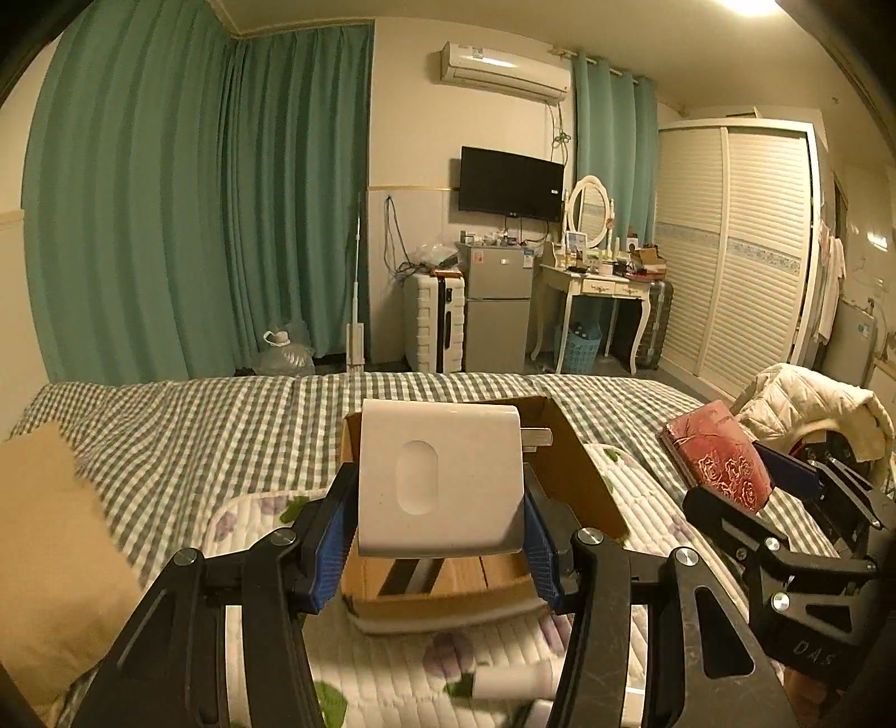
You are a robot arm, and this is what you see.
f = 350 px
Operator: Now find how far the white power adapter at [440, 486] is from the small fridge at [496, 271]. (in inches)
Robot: 74.7 inches
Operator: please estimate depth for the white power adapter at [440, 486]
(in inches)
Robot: 3.7 inches
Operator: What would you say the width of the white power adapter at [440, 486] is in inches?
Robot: 1.9 inches
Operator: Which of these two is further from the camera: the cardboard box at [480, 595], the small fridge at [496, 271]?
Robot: the small fridge
